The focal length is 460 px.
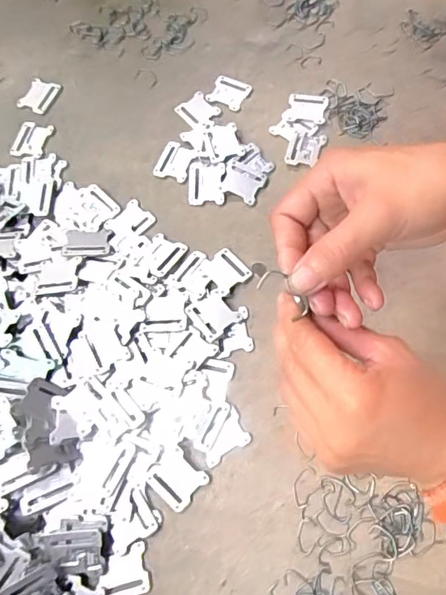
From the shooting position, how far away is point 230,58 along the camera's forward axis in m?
0.639

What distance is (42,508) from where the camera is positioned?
49.5cm

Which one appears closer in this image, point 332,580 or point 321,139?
point 332,580

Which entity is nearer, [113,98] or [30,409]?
[30,409]

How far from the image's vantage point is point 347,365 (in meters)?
0.207

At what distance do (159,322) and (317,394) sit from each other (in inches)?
12.93

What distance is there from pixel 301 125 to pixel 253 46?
0.161 m

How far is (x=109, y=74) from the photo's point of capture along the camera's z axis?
2.260ft

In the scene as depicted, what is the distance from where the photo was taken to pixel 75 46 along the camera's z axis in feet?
2.313

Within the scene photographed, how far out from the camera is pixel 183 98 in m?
0.636

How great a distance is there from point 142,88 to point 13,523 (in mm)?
537

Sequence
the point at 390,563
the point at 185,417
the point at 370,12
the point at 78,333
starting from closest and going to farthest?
the point at 390,563 < the point at 185,417 < the point at 78,333 < the point at 370,12

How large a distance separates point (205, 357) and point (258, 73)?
1.300 ft

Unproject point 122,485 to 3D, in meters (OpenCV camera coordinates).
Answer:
(-0.085, 0.183, 0.488)

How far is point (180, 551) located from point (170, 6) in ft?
2.344

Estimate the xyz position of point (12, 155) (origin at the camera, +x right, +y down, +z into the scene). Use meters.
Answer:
(-0.249, -0.185, 0.672)

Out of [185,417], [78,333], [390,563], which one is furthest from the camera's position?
[78,333]

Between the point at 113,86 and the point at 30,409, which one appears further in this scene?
the point at 113,86

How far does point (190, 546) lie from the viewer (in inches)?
18.15

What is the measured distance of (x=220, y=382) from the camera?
0.498 m

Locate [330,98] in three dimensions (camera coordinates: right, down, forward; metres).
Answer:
(0.150, -0.264, 0.578)

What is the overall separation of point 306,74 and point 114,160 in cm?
27.7

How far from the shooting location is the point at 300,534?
43.2 cm
